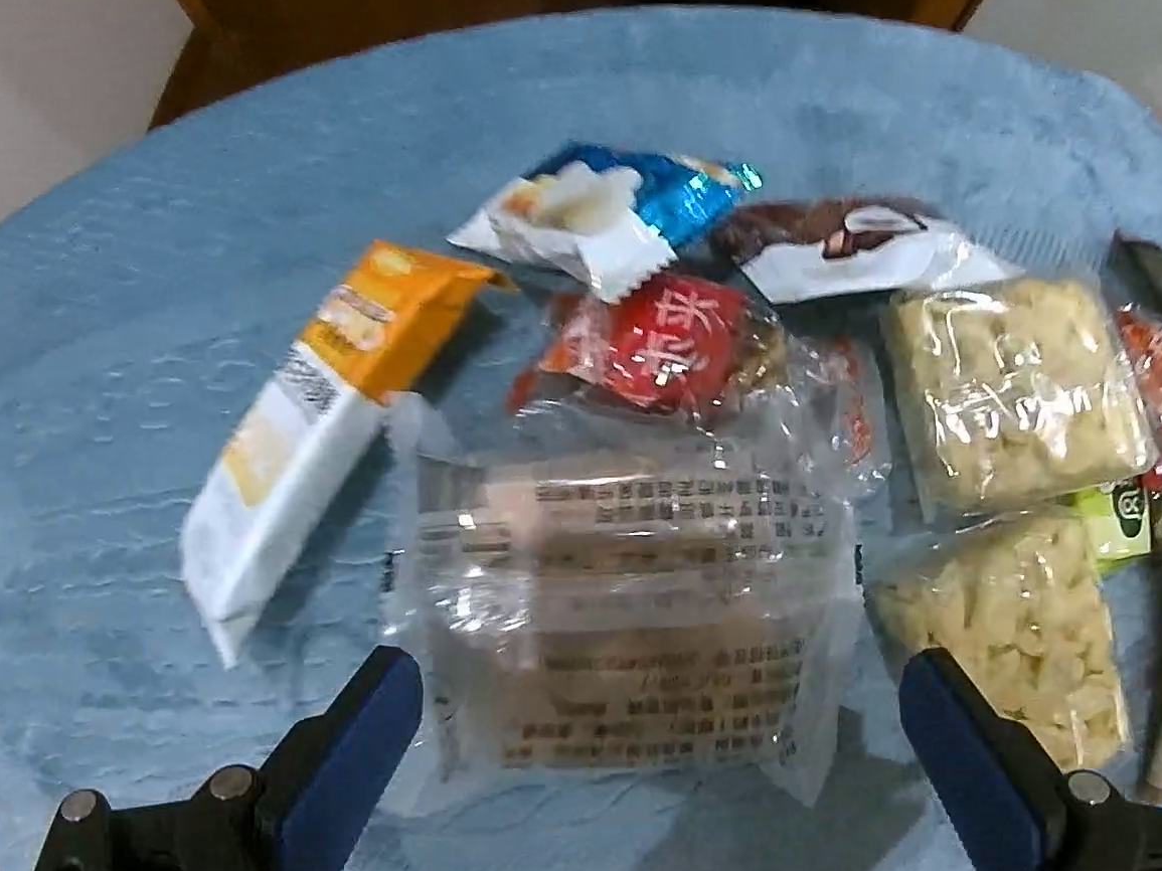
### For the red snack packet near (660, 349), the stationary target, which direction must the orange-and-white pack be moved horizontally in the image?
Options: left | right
right

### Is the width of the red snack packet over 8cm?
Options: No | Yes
No

